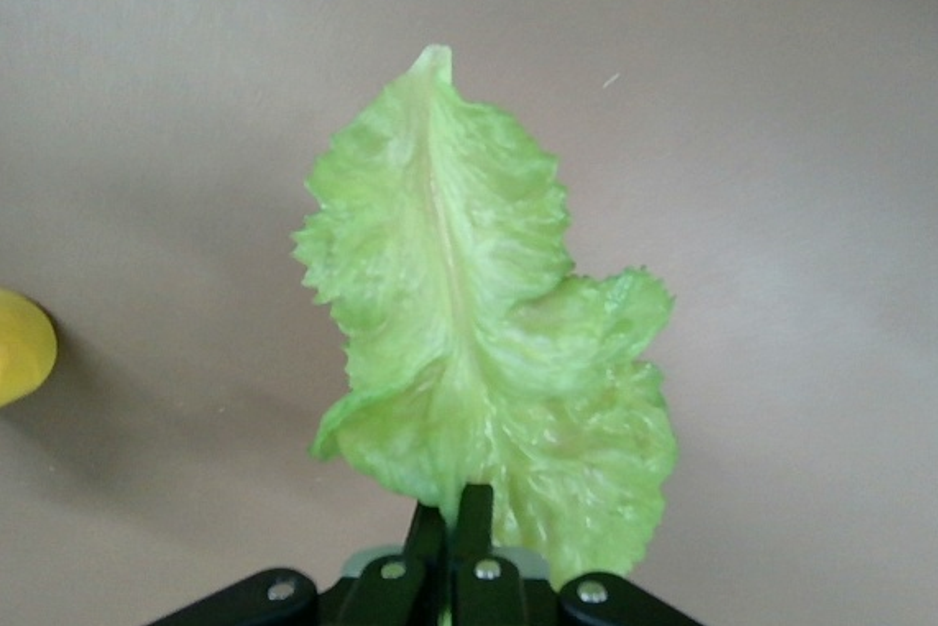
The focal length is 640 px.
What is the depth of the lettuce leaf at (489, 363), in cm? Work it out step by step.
Real span ≈ 12.0 cm
Endpoints: (309, 177), (653, 532)
Span in pixels = √((653 - 309)² + (532 - 177)²) = 494 px
Depth = focal length × real span / span in pixels = 640 × 12.0 / 494 = 15.5 cm
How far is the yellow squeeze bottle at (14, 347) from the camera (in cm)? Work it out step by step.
Real span ≈ 4.3 cm
Endpoints: (14, 293), (14, 398)
Span in pixels = 398 - 293 = 105 px
Depth = focal length × real span / span in pixels = 640 × 4.3 / 105 = 26.2 cm
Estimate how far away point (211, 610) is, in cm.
10.5
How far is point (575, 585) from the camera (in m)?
0.111
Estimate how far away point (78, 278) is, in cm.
26.7
